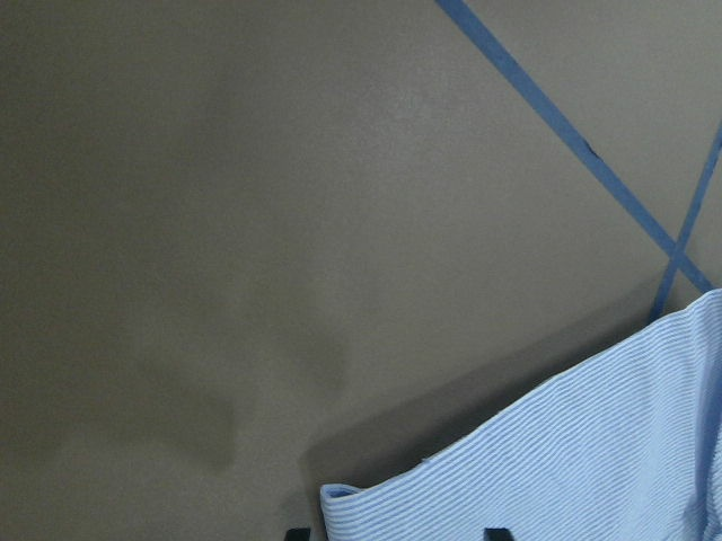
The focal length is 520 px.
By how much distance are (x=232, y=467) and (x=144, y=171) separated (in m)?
0.100

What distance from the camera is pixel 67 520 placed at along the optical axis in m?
0.153

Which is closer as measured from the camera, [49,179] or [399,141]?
[49,179]

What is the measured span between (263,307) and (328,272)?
1.06 inches

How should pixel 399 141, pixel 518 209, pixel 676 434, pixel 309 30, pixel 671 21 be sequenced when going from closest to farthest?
pixel 309 30, pixel 399 141, pixel 518 209, pixel 671 21, pixel 676 434

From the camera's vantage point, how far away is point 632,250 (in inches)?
10.82

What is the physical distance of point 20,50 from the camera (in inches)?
5.51

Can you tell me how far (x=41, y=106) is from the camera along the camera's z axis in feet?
0.470

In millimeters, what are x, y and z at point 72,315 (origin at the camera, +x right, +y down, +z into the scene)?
(-83, 12, 150)

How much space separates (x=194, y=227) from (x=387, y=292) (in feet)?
0.249

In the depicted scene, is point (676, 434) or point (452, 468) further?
point (676, 434)

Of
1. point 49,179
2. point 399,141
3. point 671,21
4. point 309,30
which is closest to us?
point 49,179

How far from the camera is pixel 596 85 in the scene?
25.1 centimetres

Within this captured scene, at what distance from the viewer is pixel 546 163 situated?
0.239 metres

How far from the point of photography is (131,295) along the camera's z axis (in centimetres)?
15.8

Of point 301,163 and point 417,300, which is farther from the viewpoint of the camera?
point 417,300

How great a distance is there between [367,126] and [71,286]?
0.111m

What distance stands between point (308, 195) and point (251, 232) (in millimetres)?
25

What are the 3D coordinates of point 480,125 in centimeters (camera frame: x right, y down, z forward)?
(4.9, -6.2, 21.9)

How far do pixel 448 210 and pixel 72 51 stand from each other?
140mm

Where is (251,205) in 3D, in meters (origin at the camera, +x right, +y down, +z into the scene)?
(-0.036, -0.022, 0.173)

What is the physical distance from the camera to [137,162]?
0.156m

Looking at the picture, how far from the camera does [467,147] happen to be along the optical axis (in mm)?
217
